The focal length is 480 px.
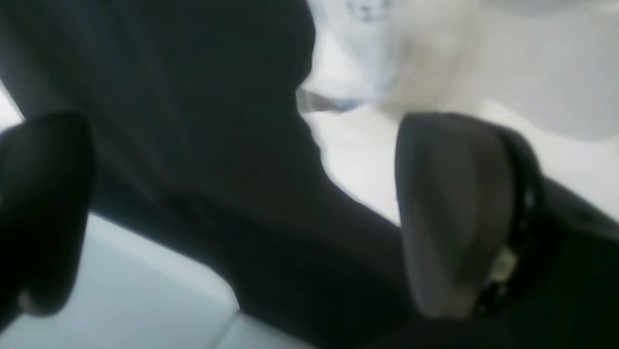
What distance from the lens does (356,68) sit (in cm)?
19.5

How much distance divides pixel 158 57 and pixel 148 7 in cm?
3.4

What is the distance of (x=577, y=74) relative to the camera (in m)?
0.158

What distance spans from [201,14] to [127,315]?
0.370m

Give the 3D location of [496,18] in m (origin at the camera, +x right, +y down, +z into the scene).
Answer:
(0.057, -0.049, 0.156)

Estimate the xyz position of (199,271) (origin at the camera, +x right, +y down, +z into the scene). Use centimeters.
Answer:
(-11.9, 10.4, 50.6)

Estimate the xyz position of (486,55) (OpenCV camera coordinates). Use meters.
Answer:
(0.059, -0.040, 0.168)

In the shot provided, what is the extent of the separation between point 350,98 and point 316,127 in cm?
3.1

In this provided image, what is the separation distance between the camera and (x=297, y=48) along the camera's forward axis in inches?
7.98

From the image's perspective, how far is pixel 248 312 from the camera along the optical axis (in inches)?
19.09

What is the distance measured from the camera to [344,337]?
42.6cm

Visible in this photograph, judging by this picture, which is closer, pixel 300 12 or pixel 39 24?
pixel 300 12

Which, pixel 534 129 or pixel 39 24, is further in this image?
pixel 39 24

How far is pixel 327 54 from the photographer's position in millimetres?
197

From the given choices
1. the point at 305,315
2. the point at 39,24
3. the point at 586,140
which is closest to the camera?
the point at 586,140

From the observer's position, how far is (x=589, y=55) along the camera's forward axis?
152mm

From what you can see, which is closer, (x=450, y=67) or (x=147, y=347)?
(x=450, y=67)

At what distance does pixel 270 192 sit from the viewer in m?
0.307

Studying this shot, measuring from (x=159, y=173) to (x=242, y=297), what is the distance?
179 mm

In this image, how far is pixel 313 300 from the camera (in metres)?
0.403

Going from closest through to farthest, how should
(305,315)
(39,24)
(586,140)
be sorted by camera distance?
1. (586,140)
2. (39,24)
3. (305,315)

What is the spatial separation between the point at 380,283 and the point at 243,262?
0.149 meters

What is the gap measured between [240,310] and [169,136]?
235mm
